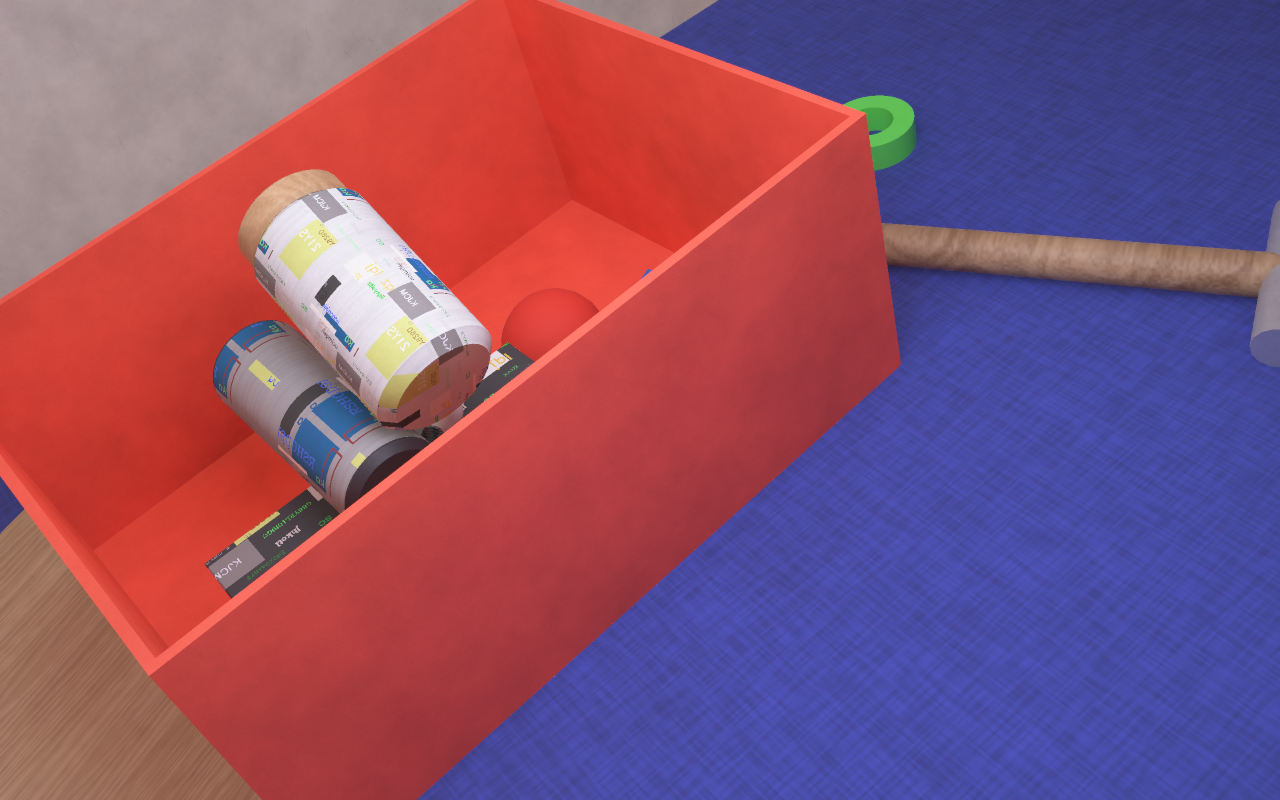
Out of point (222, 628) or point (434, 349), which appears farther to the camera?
point (434, 349)

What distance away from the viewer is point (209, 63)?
1.208 m

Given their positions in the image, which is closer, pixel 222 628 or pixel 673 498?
pixel 222 628

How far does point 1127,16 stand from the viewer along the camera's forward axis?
3.028 ft

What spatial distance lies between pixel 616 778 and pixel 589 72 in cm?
41.7

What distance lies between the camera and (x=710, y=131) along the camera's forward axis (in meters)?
0.728

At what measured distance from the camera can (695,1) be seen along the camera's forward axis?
152.4 centimetres

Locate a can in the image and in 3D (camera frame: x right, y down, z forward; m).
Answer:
(308, 413), at (-0.159, 0.006, 0.628)

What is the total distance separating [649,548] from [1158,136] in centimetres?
43.6

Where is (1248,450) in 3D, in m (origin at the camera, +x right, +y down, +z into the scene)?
(0.300, 0.025, 0.644)

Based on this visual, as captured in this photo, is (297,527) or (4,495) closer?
(297,527)

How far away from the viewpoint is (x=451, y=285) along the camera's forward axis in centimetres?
88.4

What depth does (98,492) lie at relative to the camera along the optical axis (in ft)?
2.540

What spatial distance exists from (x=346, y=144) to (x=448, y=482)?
0.321m

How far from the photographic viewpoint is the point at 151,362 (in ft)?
2.497

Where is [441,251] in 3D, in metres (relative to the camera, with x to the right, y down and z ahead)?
(-0.132, -0.098, 0.867)

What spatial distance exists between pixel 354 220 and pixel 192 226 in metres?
0.178

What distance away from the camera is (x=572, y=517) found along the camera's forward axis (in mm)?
606
